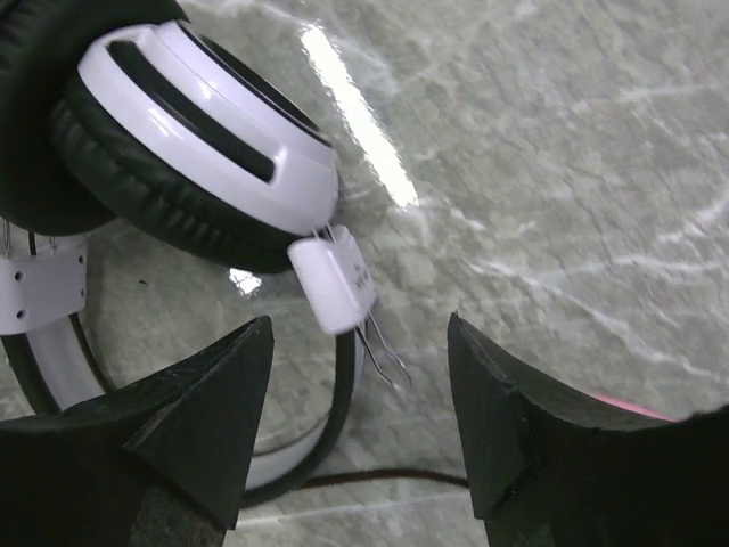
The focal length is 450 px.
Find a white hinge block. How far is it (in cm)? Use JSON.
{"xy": [330, 279], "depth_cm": 15.3}
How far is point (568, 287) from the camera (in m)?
0.22
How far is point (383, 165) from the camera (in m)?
0.22
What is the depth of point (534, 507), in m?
0.07
